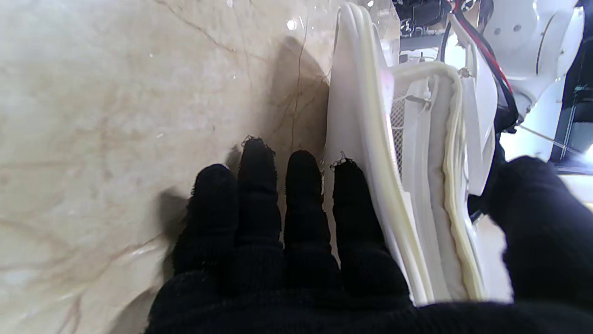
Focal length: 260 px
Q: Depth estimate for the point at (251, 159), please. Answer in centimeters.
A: The camera is separated from the point at (251, 159) by 11.7 centimeters.
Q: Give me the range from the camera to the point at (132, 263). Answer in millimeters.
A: The distance from the camera to the point at (132, 263) is 93 millimeters.
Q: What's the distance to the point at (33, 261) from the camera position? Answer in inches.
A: The point at (33, 261) is at a depth of 2.7 inches.
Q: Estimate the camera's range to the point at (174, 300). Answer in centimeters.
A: Measured from the camera, the point at (174, 300) is 7.7 centimeters away.
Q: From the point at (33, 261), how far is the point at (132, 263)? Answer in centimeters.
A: The 3D distance between the point at (33, 261) and the point at (132, 263) comes to 2.9 centimeters.
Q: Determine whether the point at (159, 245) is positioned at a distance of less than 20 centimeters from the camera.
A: Yep.
